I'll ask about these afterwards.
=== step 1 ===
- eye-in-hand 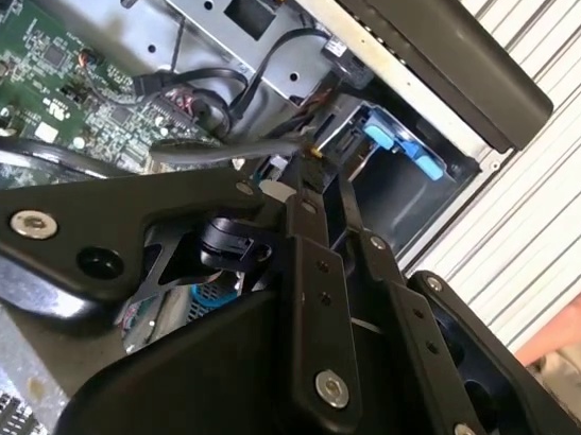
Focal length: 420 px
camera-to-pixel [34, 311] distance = 6.5 cm
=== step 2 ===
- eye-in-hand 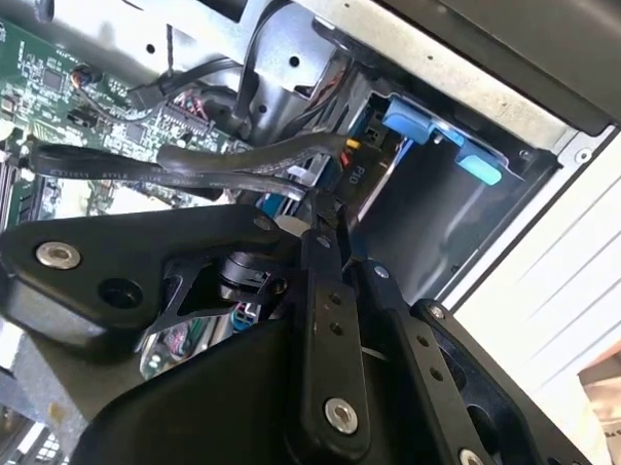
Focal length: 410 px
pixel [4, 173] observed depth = 28.2 cm
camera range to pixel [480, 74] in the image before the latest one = 18.6 cm
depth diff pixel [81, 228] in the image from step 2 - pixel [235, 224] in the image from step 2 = -2.7 cm
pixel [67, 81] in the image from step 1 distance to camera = 31.0 cm
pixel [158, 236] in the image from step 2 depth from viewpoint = 8.6 cm
